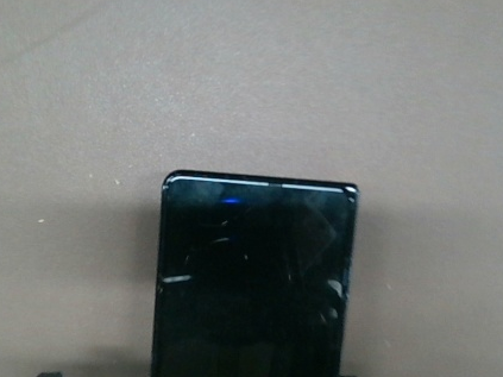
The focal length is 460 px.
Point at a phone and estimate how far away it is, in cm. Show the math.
Position in the image: (256, 247)
Opposite edges: (154, 336), (340, 347)
Apparent size = sqrt((340 - 154)^2 + (347 - 336)^2) = 186 px
Real size: about 6.5 cm
Distance from the camera = focal length * real size / apparent size = 460 * 6.5 / 186 = 16.1 cm
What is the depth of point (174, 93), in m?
0.17
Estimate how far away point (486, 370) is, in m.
0.18
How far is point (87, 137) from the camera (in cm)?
17.3
